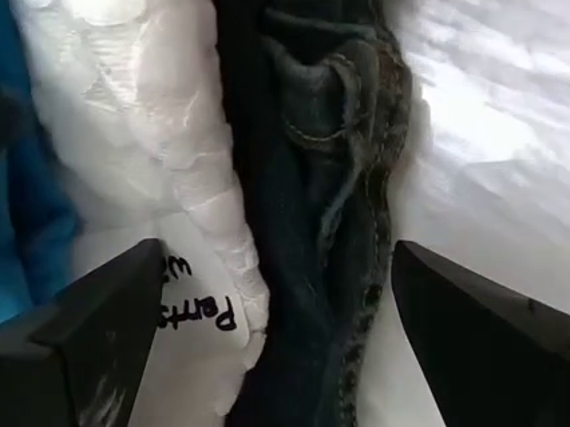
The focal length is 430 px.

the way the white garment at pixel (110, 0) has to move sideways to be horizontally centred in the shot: right.
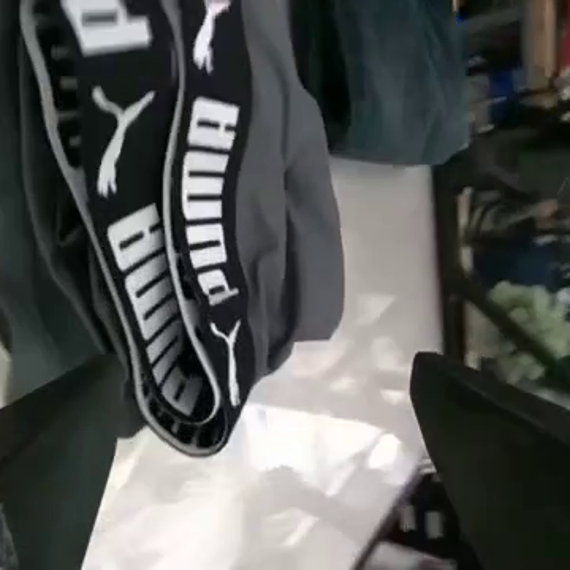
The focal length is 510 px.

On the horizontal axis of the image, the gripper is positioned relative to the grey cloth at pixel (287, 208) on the left.
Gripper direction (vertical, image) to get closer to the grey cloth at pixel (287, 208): up.
